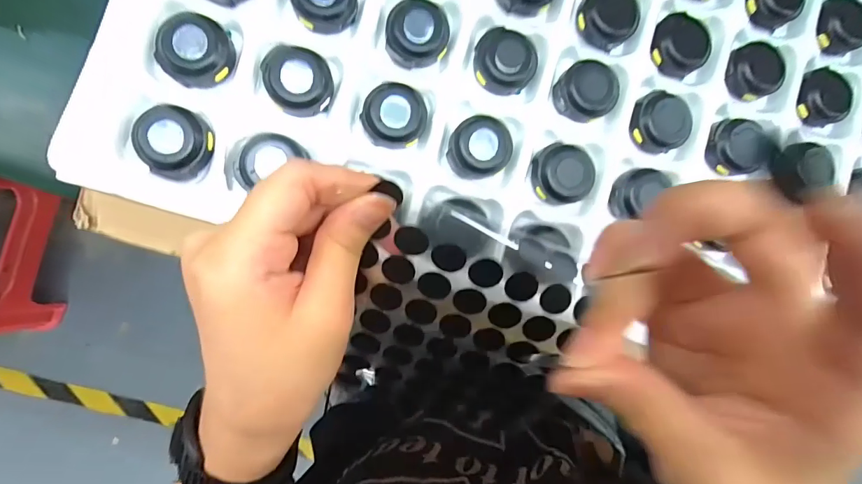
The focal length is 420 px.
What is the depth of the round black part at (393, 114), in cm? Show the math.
Opposite edges: (359, 115), (427, 115)
Actual span ~ 3.1 cm
Apparent span = 427 - 359 = 68 px
Distance = focal length * actual span / apparent span = 420 * 3.1 / 68 = 19.1 cm
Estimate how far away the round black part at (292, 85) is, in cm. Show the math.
Opposite edges: (262, 80), (333, 80)
Actual span ~ 3.1 cm
Apparent span = 333 - 262 = 71 px
Distance = focal length * actual span / apparent span = 420 * 3.1 / 71 = 18.3 cm
